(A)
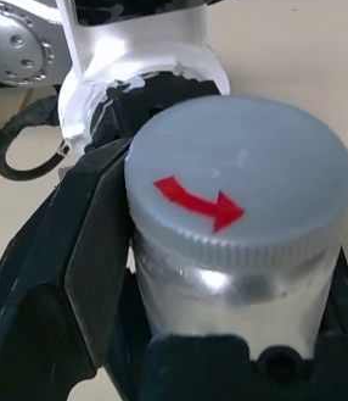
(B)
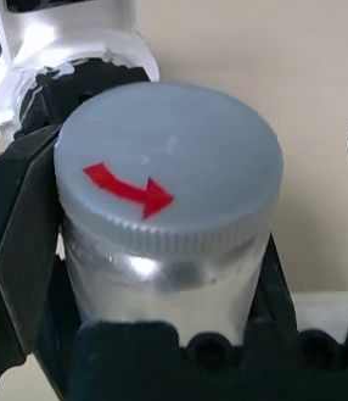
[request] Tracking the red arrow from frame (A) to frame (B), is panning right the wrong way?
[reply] Yes
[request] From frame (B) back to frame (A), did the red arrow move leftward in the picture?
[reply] No
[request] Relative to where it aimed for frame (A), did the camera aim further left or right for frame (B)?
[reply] Right
